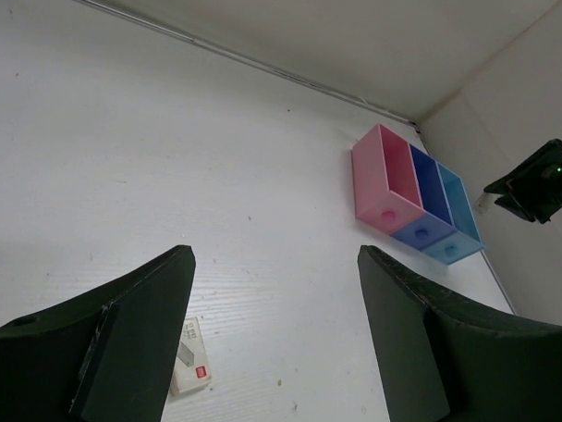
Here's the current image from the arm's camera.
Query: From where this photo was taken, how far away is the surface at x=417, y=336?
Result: 8.5 cm
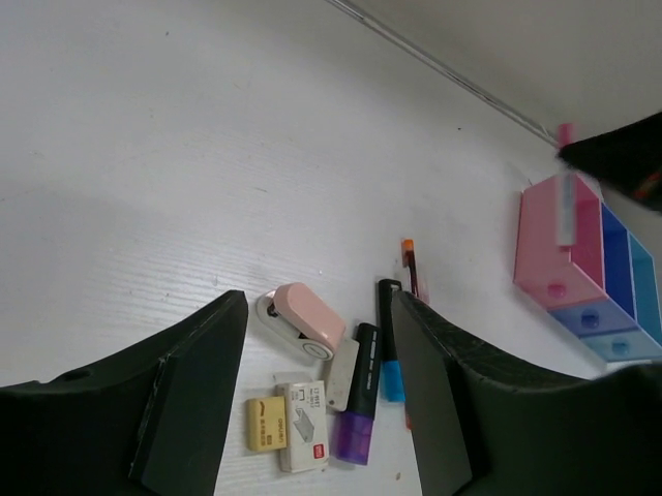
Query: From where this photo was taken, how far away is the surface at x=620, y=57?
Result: 58.1 cm
